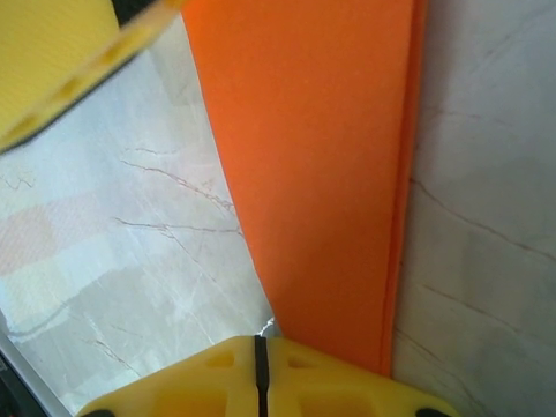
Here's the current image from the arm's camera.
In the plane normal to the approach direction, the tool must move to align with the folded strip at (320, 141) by 0.008 m right and 0.050 m up.
